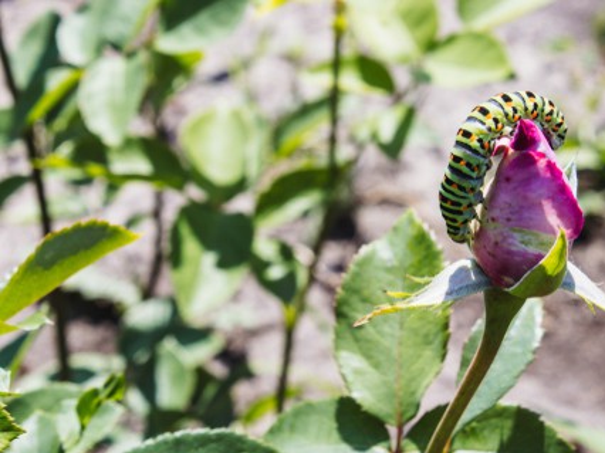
| the green leaf @ column 398, row 337 width | 2.4cm. |
| width of the pink rose bud @ column 524, row 209 | 1.8cm. |
| the pink rose bud @ column 524, row 209 length estimate | 2.8cm. |
| the pink rose bud @ column 524, row 209 camera range | 24.8cm. |
| camera proximity the green leaf @ column 398, row 337 vs the green sepal @ column 544, row 273 | The green sepal. |
